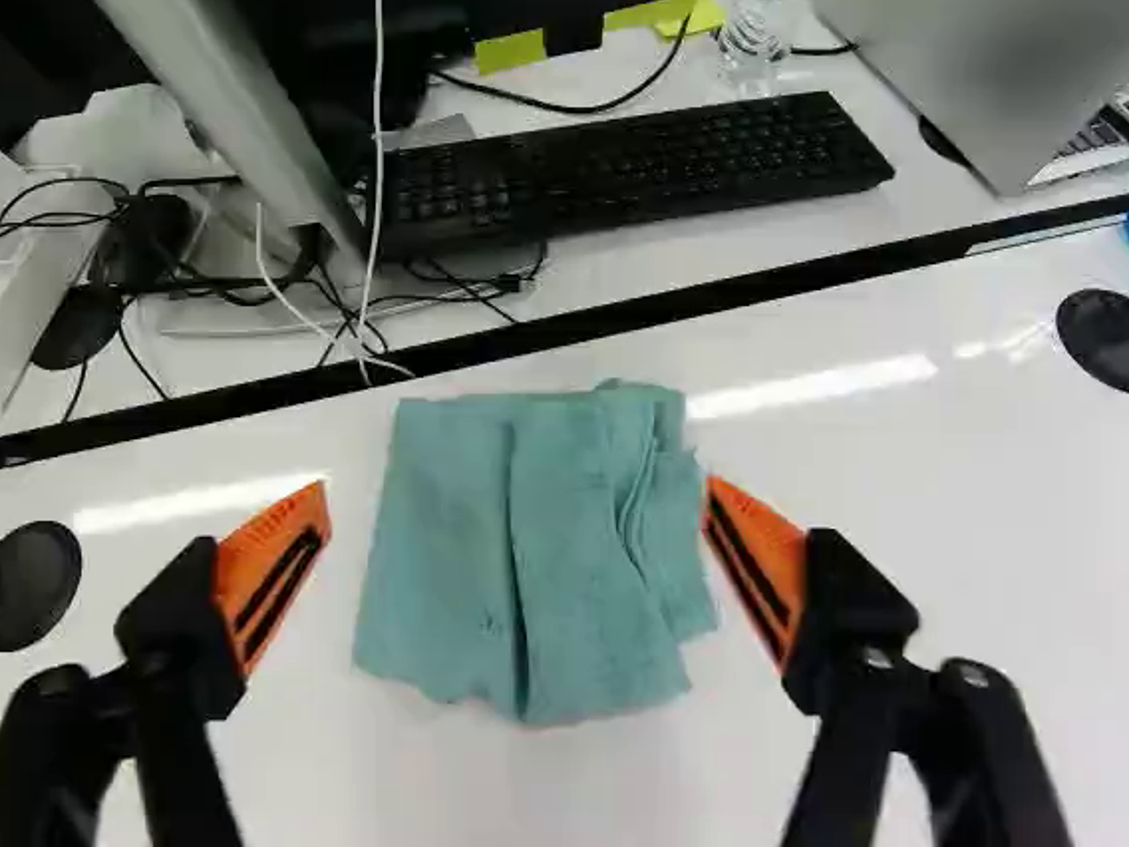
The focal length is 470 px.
the green towel @ (x=531, y=551) depth: 290 millimetres
est. length of the keyboard @ (x=627, y=168): 418 millimetres
